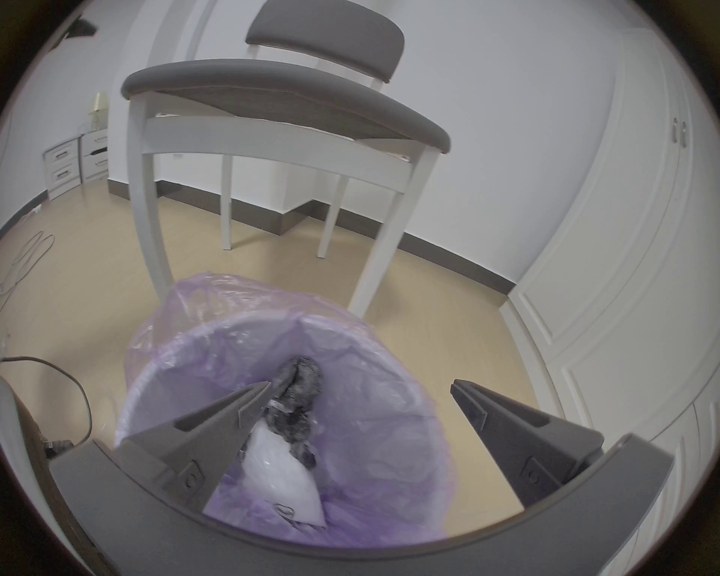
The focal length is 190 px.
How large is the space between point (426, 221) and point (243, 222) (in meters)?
0.820

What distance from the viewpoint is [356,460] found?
155 millimetres

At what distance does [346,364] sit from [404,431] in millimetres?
75

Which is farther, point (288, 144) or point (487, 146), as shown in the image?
point (487, 146)

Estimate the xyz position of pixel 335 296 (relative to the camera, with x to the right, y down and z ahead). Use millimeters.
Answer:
(-70, 25, 563)

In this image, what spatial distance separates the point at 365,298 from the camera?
1.136 feet

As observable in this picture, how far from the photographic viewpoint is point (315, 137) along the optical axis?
164mm

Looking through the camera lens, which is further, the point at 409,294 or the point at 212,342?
the point at 409,294

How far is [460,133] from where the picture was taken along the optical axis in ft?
2.037

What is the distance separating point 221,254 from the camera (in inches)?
21.28

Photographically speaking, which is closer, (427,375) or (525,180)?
(427,375)

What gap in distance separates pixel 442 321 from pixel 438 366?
0.656 feet

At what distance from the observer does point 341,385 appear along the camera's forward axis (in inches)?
6.77

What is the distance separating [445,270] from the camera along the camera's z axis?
3.179 feet

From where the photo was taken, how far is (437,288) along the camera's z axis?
795mm

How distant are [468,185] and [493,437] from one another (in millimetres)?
962

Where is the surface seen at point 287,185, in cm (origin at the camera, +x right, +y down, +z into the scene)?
(-25.8, -36.5, 62.7)

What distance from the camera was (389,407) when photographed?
0.144m

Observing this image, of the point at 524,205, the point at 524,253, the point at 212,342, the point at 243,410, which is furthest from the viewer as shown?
the point at 524,253

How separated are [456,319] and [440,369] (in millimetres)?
265

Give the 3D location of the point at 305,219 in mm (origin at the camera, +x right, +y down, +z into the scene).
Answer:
(-265, -334, 904)

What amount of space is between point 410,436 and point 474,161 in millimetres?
972

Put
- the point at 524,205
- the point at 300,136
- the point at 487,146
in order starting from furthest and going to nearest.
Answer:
1. the point at 524,205
2. the point at 487,146
3. the point at 300,136
